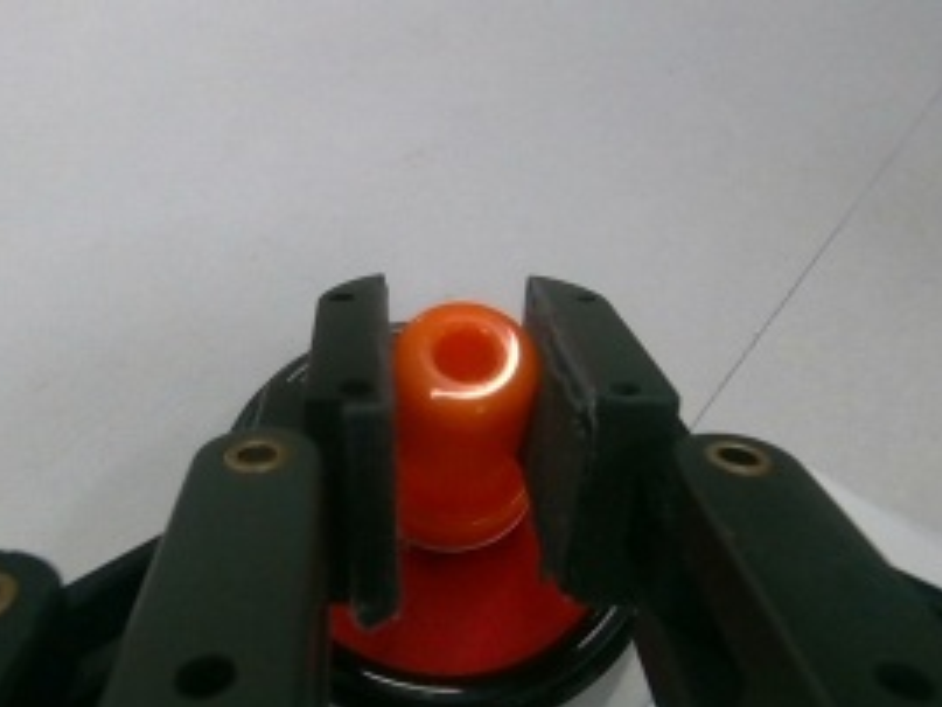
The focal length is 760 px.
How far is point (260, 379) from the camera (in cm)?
14.1
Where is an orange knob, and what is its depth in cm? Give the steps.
Pixel: (460, 351)
Edge pixels: (463, 302), (473, 547)
Size in pixels = √((473 - 463)² + (547 - 302)²) = 245 px
Actual size ≈ 3.2 cm
Depth = focal length × actual size / size in pixels = 760 × 3.2 / 245 = 9.9 cm
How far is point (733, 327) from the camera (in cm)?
15.6
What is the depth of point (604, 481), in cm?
7.8
